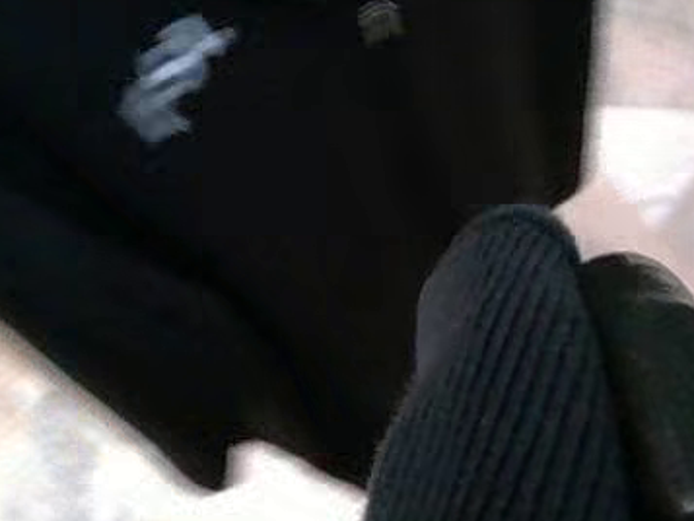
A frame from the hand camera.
Q: Give the depth of the point at column 535, row 278 relative to the camera.
Options: 0.131 m | 0.247 m | 0.070 m
A: 0.070 m
Q: Taking depth into account, what's the distance between the point at column 53, row 477 and the point at column 650, row 115?
Options: 0.503 m | 0.810 m
A: 0.810 m
Q: From where this photo was taken, how far away is the point at column 531, row 249?
Options: 0.074 m | 0.120 m
A: 0.074 m
Q: Work out how far the point at column 535, row 278 is from the point at column 115, row 483.
Options: 1.549 m | 0.886 m
A: 0.886 m
